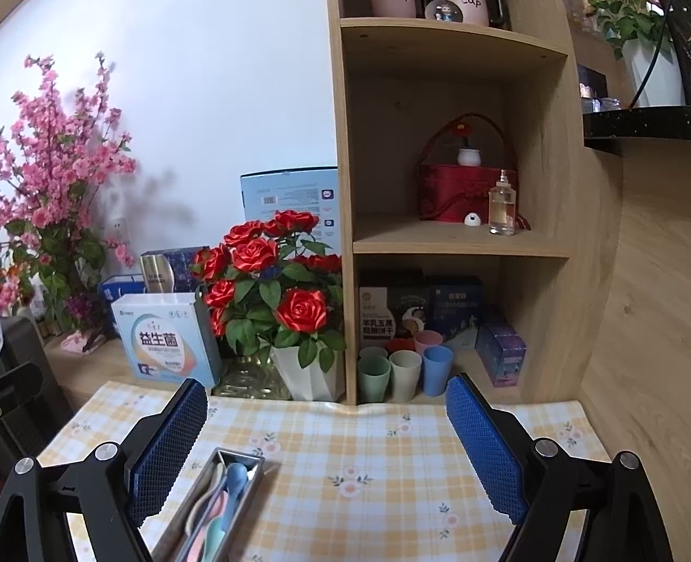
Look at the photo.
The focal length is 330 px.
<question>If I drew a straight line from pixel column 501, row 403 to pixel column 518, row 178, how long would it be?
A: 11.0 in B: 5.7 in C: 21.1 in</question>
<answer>C: 21.1 in</answer>
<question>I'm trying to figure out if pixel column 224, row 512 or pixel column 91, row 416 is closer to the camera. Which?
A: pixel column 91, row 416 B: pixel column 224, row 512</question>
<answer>B: pixel column 224, row 512</answer>
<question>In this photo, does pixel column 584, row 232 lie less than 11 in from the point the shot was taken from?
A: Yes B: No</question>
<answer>B: No</answer>
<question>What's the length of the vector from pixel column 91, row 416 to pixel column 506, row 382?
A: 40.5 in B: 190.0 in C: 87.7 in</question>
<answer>A: 40.5 in</answer>
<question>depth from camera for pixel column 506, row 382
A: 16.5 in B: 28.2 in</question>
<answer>B: 28.2 in</answer>
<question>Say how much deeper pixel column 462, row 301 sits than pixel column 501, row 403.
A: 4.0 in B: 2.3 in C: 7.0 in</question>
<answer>C: 7.0 in</answer>
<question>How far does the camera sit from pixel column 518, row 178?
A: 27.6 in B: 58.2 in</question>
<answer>A: 27.6 in</answer>
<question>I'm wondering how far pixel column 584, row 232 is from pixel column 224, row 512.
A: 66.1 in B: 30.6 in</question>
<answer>B: 30.6 in</answer>
